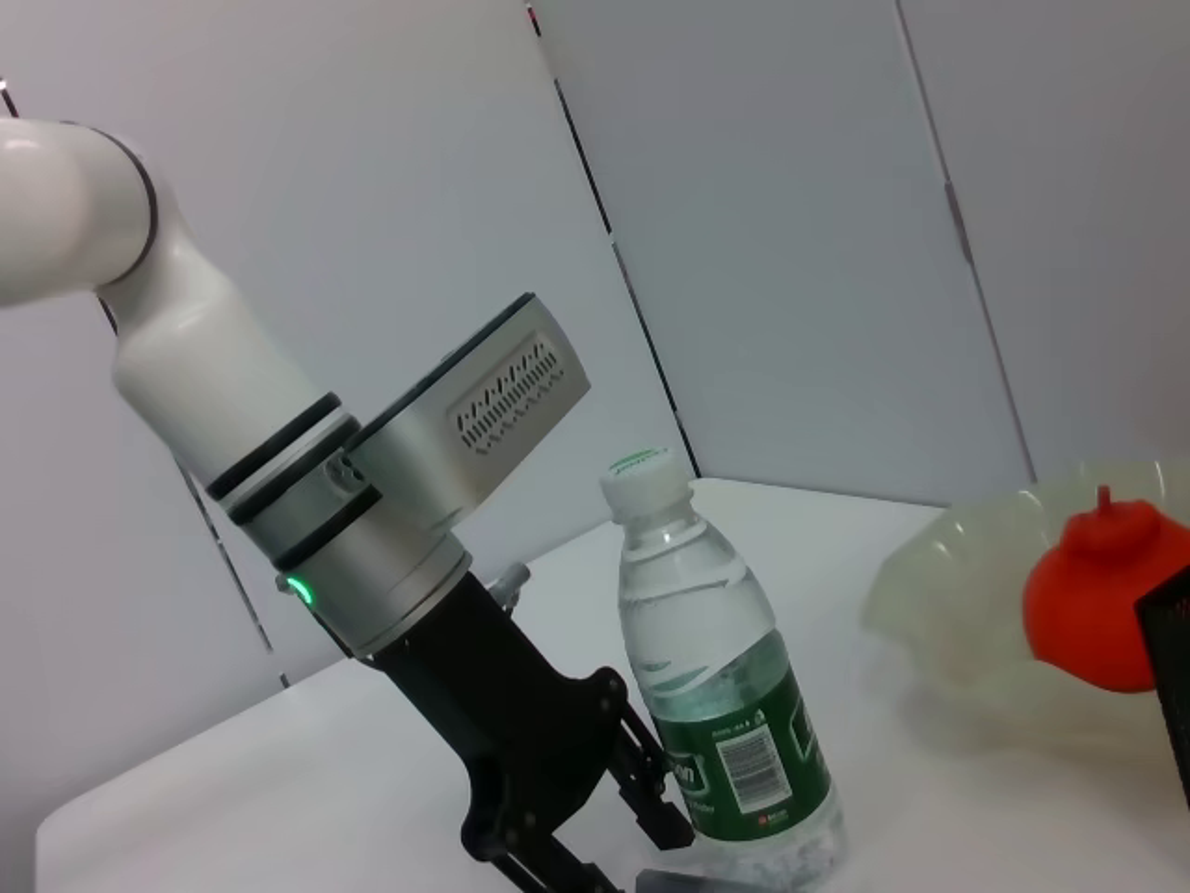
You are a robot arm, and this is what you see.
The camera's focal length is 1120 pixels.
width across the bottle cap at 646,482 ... 3 centimetres
